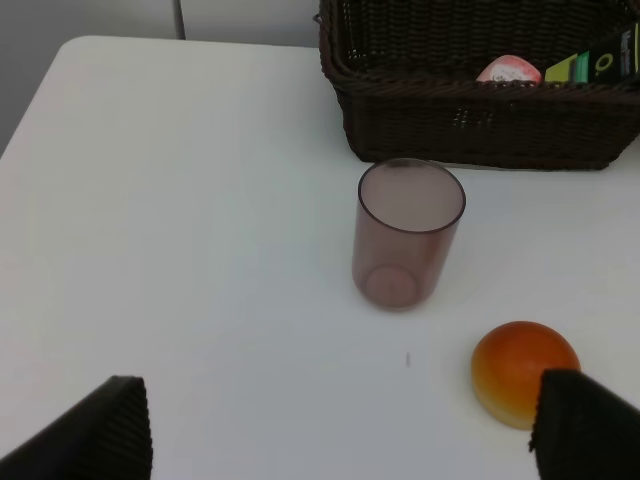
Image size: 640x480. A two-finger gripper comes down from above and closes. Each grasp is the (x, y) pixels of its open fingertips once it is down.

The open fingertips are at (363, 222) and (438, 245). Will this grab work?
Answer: No

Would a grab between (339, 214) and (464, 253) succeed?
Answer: Yes

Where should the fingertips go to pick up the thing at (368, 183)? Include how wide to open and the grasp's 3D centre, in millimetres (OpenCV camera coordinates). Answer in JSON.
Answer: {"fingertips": [[341, 209], [470, 236]], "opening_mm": 90, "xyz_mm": [59, -10, 419]}

